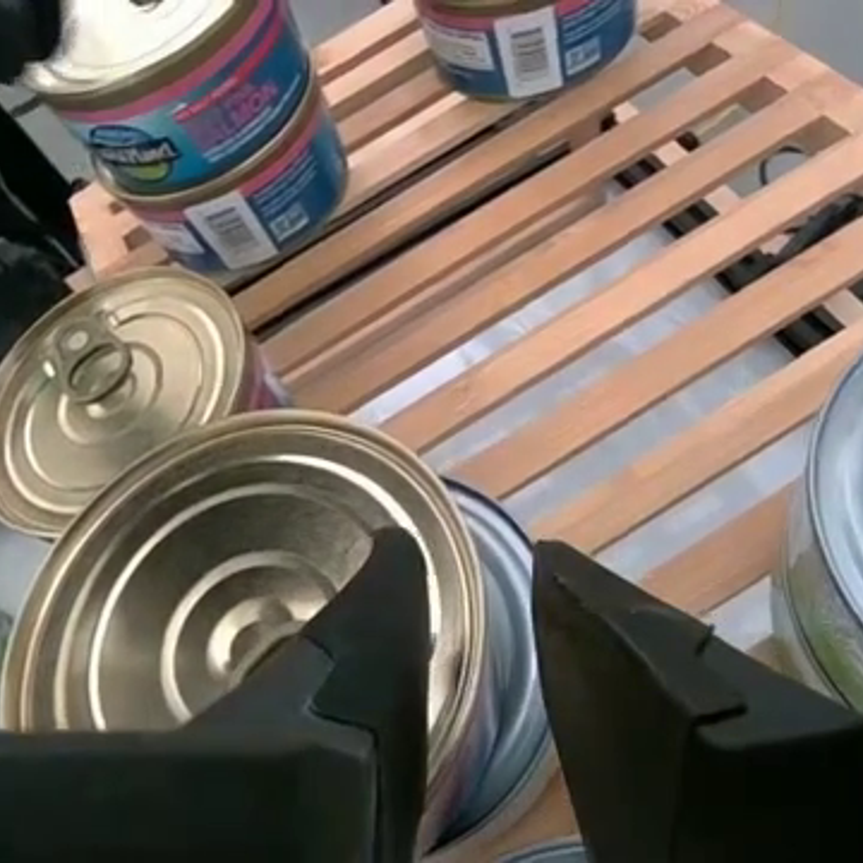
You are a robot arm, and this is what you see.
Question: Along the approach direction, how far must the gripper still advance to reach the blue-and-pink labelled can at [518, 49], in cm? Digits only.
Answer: 20

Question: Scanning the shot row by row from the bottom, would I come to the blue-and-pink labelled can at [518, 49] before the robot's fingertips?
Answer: no

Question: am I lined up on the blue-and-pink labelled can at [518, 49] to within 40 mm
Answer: no

